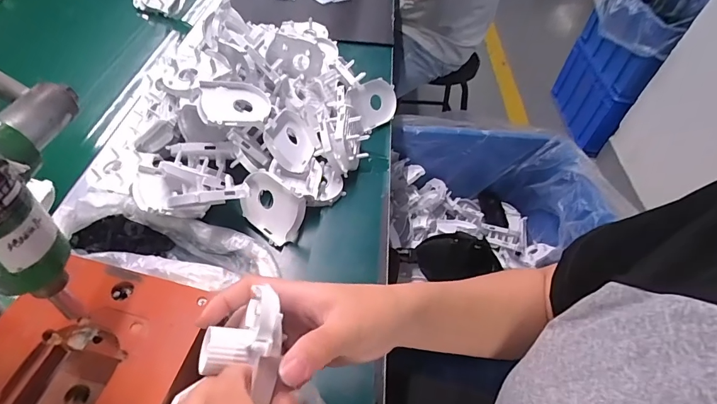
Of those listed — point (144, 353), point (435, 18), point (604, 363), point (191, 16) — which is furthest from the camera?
point (435, 18)

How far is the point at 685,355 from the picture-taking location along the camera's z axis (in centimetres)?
20.9

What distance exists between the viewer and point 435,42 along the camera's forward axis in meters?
1.12

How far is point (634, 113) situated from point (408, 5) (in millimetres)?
843

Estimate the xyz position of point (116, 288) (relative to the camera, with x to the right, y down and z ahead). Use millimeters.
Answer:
(-204, 73, 329)

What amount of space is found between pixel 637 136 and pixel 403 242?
3.563ft

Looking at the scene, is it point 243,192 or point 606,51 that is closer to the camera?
point 243,192

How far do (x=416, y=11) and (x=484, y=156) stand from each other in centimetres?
47.1

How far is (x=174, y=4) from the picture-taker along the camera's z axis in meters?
0.76

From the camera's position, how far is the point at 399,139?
854 mm

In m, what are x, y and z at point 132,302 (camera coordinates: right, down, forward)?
(-0.187, 0.083, 0.322)

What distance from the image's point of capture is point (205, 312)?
0.822 ft

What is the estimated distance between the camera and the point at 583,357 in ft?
0.82

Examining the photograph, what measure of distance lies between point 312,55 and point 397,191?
14.57 inches

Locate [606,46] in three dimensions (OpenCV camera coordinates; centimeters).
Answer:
(85.3, -53.3, 141.9)

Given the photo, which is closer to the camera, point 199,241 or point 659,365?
point 659,365

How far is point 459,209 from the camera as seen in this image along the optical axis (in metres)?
0.94

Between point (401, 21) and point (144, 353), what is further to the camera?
point (401, 21)

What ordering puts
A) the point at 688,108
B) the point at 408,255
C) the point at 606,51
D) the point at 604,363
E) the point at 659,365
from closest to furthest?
the point at 659,365 → the point at 604,363 → the point at 408,255 → the point at 688,108 → the point at 606,51

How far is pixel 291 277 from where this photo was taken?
0.44 m

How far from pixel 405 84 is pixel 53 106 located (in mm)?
1067

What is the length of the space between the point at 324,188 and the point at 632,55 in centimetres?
129.7

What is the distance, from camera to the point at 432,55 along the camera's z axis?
3.772 ft
